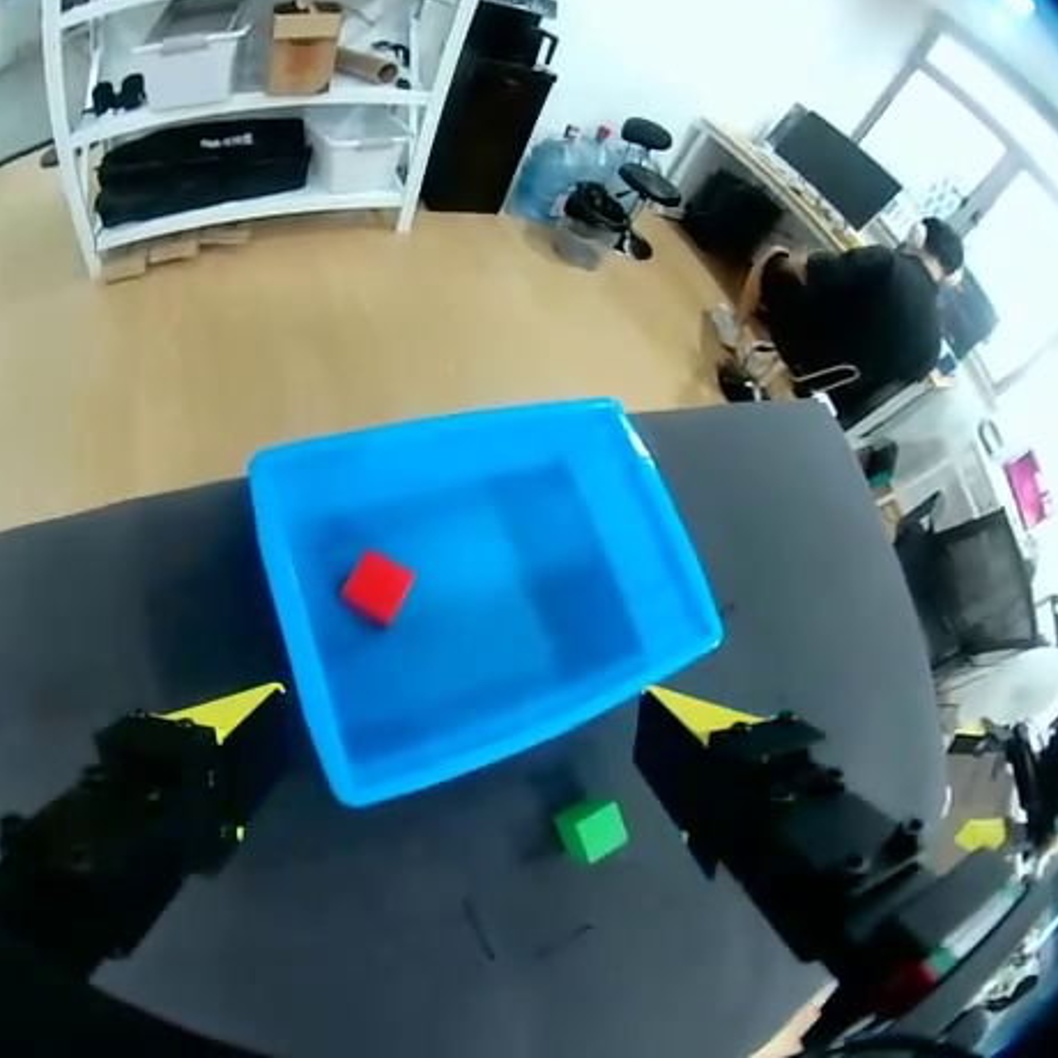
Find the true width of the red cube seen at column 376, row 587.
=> 30 millimetres
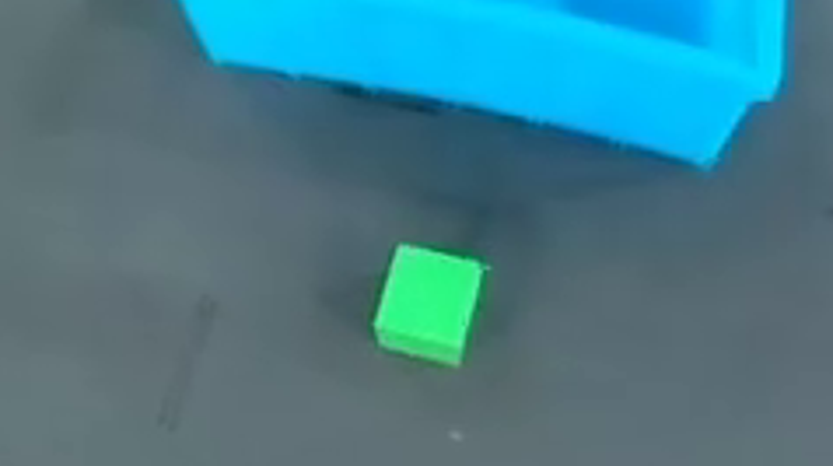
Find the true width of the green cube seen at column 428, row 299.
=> 30 millimetres
